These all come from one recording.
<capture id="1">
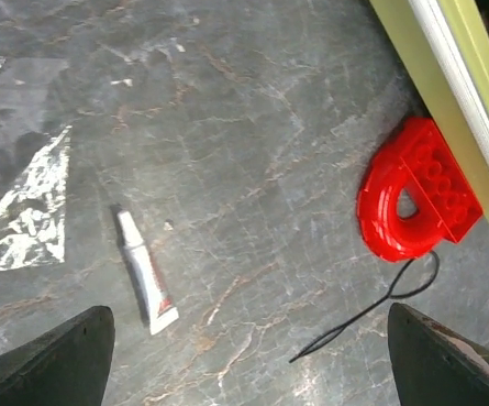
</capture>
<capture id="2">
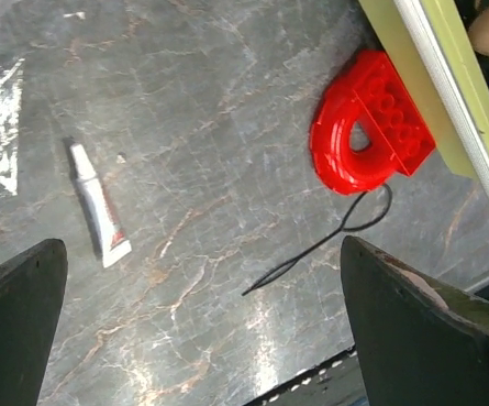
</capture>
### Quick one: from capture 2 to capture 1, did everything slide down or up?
down

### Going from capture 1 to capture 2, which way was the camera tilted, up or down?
down

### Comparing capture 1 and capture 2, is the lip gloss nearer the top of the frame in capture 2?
yes

